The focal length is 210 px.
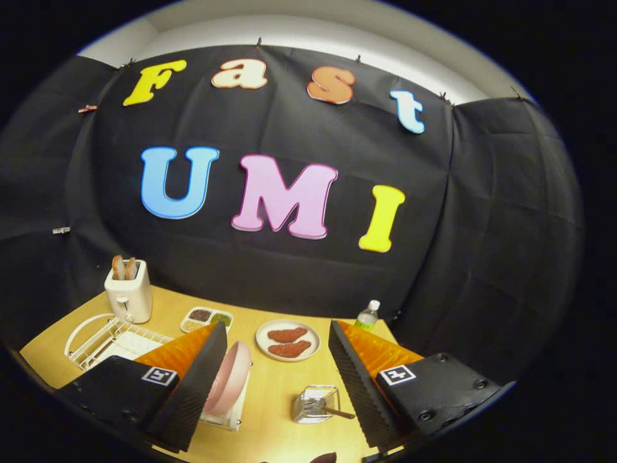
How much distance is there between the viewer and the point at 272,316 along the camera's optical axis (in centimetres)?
66.6

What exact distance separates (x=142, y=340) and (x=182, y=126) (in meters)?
0.84

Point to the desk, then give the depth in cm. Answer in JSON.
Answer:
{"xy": [277, 392], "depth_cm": 34.4}

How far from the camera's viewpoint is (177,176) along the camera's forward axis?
0.63 meters

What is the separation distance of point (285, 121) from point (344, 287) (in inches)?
31.11

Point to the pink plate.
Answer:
[227, 384]

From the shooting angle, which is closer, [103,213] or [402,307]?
[103,213]

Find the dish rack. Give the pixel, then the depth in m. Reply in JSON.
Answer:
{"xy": [135, 341], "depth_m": 0.341}

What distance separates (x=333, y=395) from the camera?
1.137 feet

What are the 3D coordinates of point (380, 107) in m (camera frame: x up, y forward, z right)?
(0.636, 0.748, 0.344)

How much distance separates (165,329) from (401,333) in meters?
1.06

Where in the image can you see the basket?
[316, 404]

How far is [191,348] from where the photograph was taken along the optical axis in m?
0.09

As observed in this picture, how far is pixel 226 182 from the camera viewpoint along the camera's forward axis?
26.78 inches

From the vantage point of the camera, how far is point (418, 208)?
86.9 centimetres

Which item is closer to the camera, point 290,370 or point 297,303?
point 290,370

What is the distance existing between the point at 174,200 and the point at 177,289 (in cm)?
40.5

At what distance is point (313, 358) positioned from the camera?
0.49 meters

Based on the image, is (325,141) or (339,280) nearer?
(325,141)

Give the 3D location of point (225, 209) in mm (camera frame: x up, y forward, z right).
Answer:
(92, 695, -287)

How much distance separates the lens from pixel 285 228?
0.76 meters
